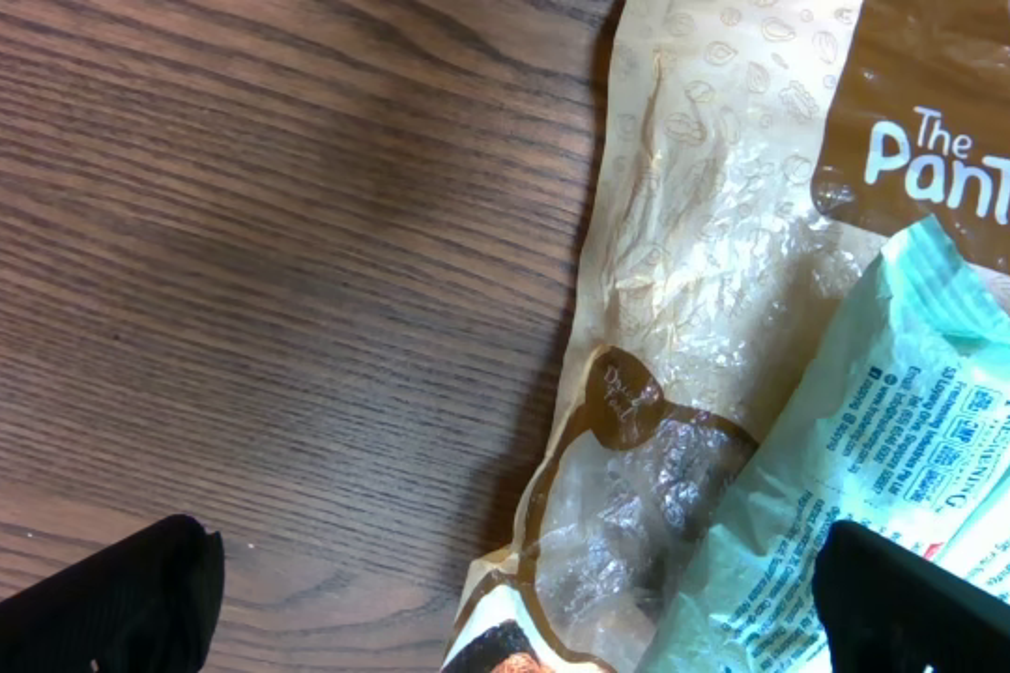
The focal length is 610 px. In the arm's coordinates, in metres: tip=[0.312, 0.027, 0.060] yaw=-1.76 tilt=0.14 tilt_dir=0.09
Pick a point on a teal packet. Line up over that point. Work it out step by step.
Teal packet: pixel (924, 445)
Going straight down, the gripper lands at: (508, 381)
Offset right in the image: about 0.066 m
Offset up in the image: about 0.018 m, after correcting for the viewing angle (in raw pixels, the point is below the landing spot)
Image right, in the arm's axes = (cos(yaw), sin(yaw)) = (cos(-1.76), sin(-1.76)) = (-0.188, -0.982)
Image up, in the arm's axes = (-sin(yaw), cos(yaw)) = (0.982, -0.188)
Move = offset right * image right + offset up * image up = 0.066 * (-0.188, -0.982) + 0.018 * (0.982, -0.188) = (0.005, -0.068) m
New position = tip + move = (0.312, 0.027) + (0.005, -0.068) = (0.317, -0.041) m
Distance to move = sqrt(0.005^2 + (-0.068)^2) = 0.068 m
Already lined up (within 0.02 m)? 0.068 >= 0.02, so no
